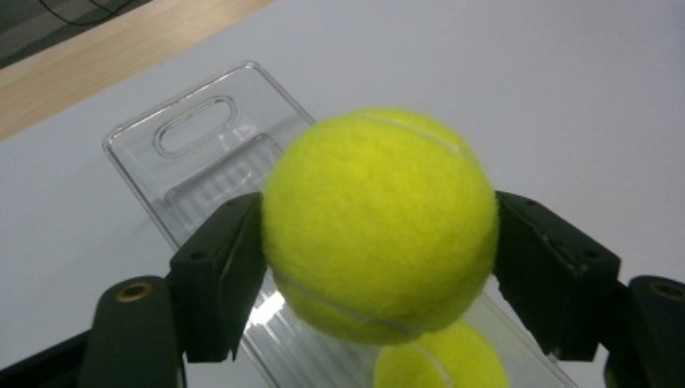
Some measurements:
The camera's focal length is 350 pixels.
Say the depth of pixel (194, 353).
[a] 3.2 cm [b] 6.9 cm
[b]
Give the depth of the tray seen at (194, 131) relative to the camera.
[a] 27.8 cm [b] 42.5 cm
[a]
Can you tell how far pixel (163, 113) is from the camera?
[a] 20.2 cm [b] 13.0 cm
[a]
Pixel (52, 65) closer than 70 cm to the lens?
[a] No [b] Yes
[b]
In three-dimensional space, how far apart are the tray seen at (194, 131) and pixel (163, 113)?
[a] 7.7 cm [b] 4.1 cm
[a]
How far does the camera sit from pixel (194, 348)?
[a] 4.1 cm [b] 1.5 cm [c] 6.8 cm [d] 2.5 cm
[c]
